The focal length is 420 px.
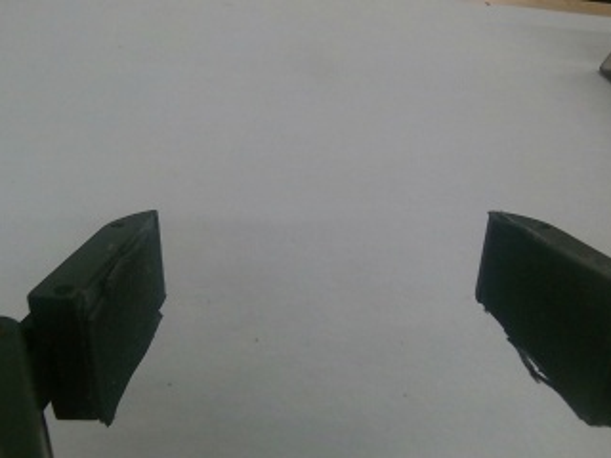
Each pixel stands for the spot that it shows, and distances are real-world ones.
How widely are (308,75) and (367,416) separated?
0.677 feet

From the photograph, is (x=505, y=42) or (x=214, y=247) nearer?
(x=214, y=247)

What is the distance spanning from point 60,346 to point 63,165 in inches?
5.63

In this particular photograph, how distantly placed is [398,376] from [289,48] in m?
0.226

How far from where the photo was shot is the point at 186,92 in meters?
0.227

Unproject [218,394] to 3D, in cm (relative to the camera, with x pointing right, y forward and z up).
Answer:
(-2.7, 12.7, -5.1)

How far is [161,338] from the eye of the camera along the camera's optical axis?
0.135 metres

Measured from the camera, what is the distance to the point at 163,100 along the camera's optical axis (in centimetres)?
21.9

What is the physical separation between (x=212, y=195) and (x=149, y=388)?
0.283 ft

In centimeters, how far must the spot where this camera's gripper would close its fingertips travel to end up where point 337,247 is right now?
6.6

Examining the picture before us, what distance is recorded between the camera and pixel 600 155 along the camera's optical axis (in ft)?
0.898

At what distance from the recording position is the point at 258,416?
0.125 m

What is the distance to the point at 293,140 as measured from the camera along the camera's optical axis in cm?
21.9

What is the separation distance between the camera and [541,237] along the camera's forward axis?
86mm

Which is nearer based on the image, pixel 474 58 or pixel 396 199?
pixel 396 199

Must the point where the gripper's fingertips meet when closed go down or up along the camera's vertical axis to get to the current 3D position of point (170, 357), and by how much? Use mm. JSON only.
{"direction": "down", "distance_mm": 40}

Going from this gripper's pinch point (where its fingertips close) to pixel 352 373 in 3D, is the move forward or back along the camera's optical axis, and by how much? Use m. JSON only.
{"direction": "forward", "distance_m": 0.029}

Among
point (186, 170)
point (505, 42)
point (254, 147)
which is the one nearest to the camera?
point (186, 170)

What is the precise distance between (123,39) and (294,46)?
0.112 meters

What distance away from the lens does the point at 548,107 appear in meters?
0.302

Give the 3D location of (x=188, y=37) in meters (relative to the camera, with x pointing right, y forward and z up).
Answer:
(-0.077, 0.265, 0.125)

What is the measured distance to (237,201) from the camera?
0.182 meters

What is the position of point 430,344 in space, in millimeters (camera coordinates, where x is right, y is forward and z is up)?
(46, 156, -43)

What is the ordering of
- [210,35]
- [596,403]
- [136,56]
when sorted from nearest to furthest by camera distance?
[596,403] → [136,56] → [210,35]

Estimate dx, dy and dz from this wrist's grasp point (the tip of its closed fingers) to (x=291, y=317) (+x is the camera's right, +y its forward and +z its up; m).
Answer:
(-0.008, 0.039, -0.030)

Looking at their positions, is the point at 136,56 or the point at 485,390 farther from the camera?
the point at 136,56

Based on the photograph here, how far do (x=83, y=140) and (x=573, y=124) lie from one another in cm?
30.7
